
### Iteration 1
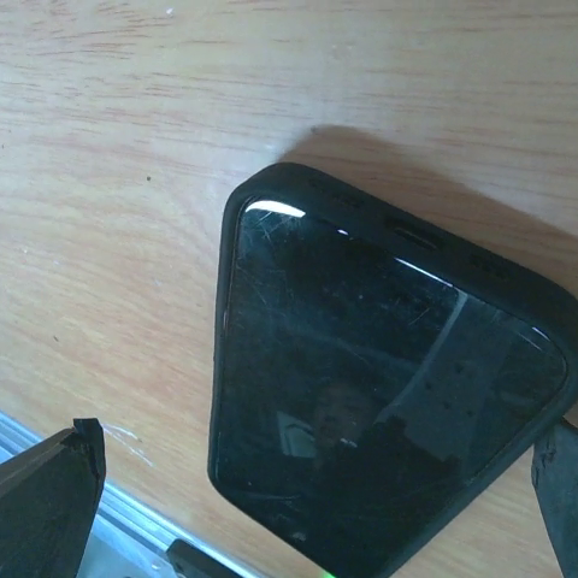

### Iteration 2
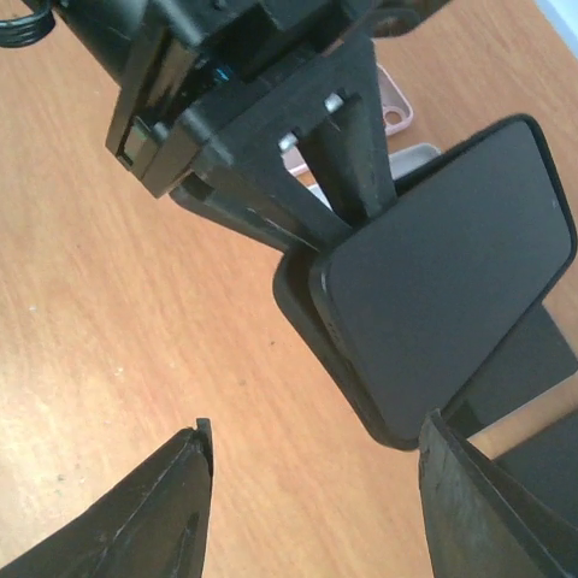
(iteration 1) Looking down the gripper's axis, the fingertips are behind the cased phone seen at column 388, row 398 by 1.0cm.
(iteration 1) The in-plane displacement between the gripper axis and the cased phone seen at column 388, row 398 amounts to 1.6cm to the right and 0.6cm up.
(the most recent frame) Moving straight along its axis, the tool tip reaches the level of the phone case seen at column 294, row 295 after 6.5cm.
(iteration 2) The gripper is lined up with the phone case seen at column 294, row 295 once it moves 0.7cm to the left and 0.2cm up.
